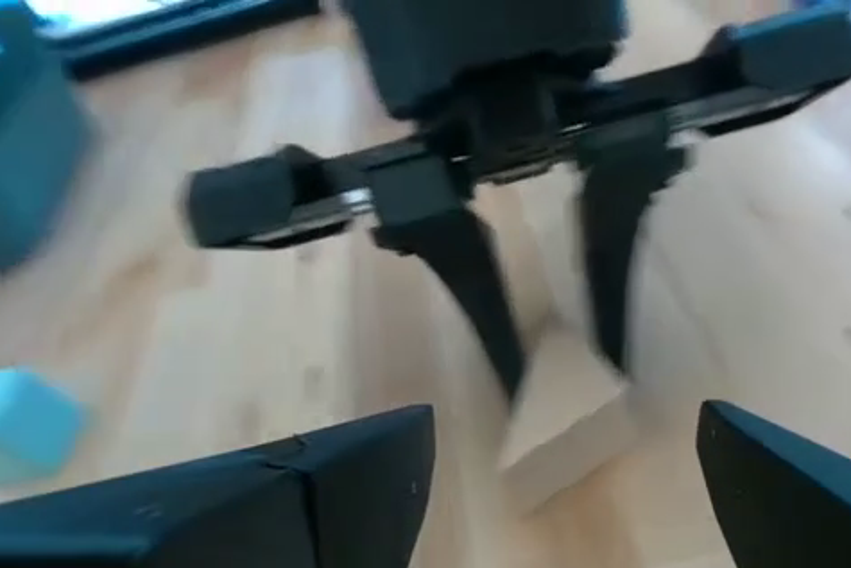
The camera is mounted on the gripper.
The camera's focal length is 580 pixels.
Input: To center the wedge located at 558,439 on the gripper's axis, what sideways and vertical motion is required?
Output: Move 3 mm to the right and 30 mm down.
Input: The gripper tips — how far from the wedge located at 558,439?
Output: 56 mm from the fingertips.
